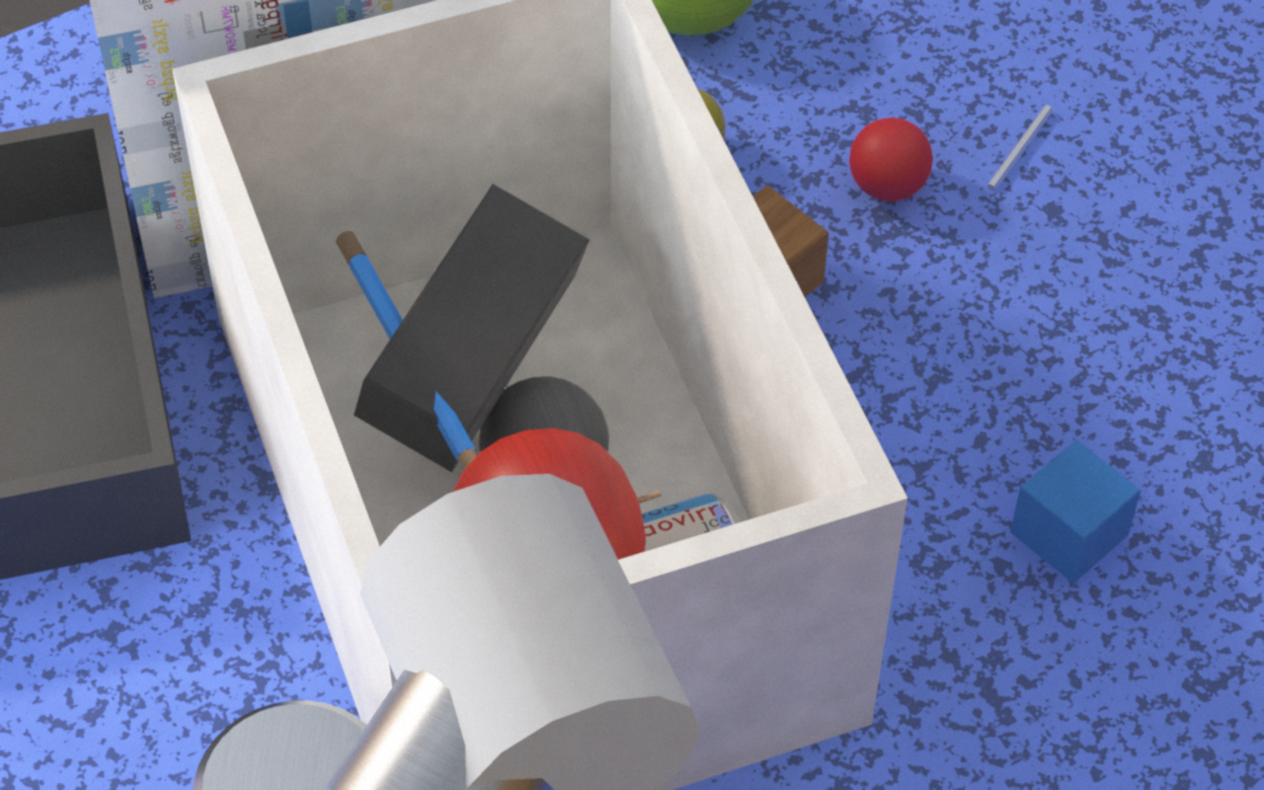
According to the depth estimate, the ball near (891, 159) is 4.2 ft from the camera.
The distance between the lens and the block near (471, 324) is 3.8 ft.
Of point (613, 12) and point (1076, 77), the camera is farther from point (1076, 77).
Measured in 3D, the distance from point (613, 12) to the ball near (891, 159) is 0.6 ft.
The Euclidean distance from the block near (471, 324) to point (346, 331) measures 0.4 ft.
